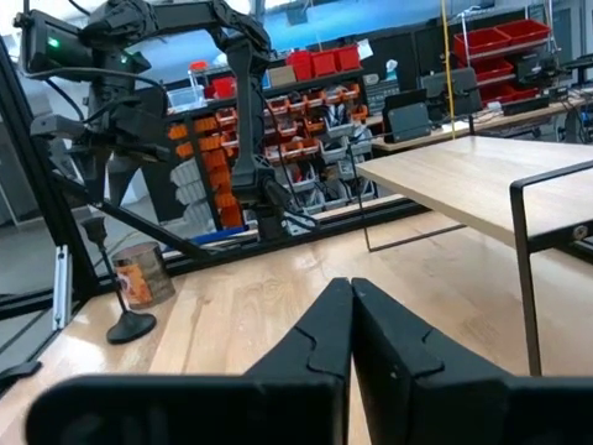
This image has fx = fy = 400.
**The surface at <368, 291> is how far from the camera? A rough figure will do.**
4 inches.

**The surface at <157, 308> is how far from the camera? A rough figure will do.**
25 inches.

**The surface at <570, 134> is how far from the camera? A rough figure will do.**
112 inches.

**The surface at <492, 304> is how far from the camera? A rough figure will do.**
17 inches.

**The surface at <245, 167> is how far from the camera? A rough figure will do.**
29 inches.

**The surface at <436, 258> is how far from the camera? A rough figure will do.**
23 inches.

